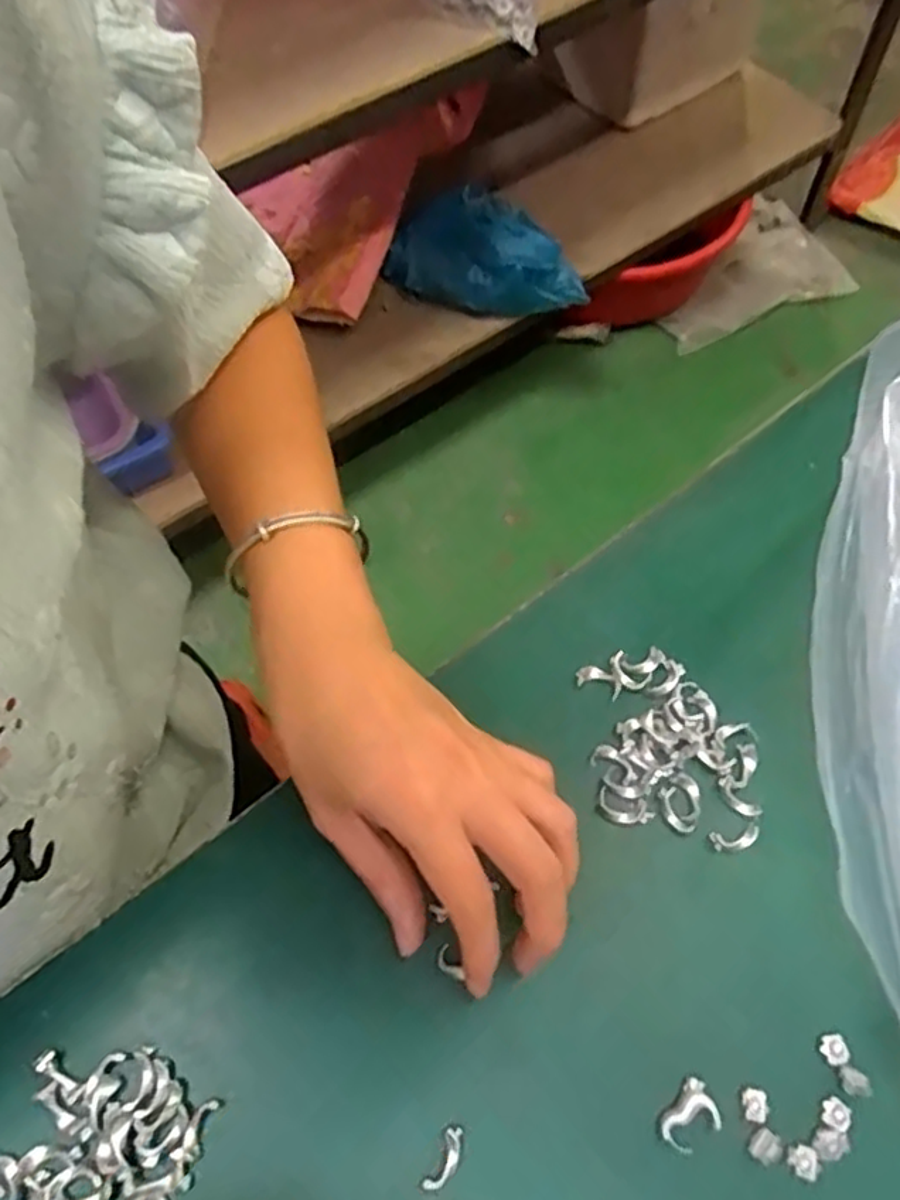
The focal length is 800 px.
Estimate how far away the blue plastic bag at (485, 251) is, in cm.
112.1
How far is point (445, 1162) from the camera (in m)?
0.264
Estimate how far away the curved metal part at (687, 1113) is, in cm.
27.0
